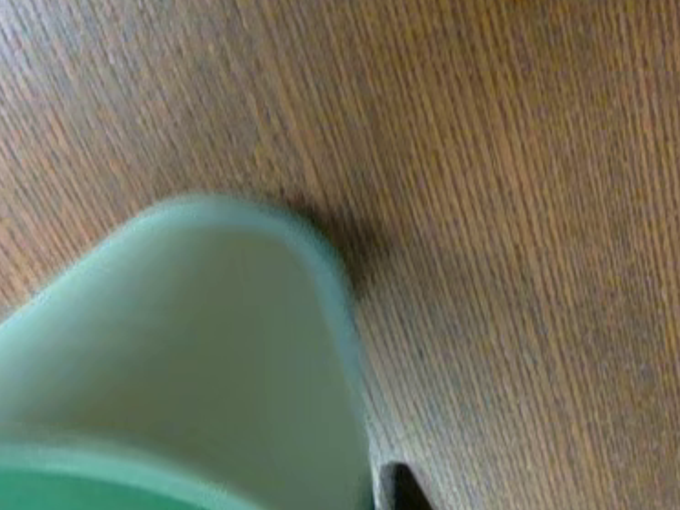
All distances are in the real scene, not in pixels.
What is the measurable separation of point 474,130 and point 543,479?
94mm

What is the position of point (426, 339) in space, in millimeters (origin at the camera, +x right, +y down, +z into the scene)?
(22, 21, 145)

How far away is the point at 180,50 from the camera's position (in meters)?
0.133

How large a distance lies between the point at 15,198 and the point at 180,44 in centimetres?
5.8

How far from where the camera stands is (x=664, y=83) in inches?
4.70

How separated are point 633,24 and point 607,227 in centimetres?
4.2

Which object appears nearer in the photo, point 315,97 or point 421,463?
point 315,97

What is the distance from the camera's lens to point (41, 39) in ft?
0.451

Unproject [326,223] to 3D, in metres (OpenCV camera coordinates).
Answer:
(-0.003, -0.007, 0.140)

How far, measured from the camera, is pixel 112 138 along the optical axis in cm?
14.2

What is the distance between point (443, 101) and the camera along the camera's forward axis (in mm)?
128

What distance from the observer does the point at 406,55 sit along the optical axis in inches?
4.96

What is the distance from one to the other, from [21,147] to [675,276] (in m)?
0.156

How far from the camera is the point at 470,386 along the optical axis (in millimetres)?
147

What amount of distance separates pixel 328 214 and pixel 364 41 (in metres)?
0.039

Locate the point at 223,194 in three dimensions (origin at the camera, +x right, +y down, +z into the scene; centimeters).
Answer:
(-2.7, -1.4, 14.2)

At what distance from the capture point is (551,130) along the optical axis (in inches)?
4.95

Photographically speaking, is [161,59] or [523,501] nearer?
[161,59]

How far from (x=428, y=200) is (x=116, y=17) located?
0.258 feet

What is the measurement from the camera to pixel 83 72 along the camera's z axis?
0.138m
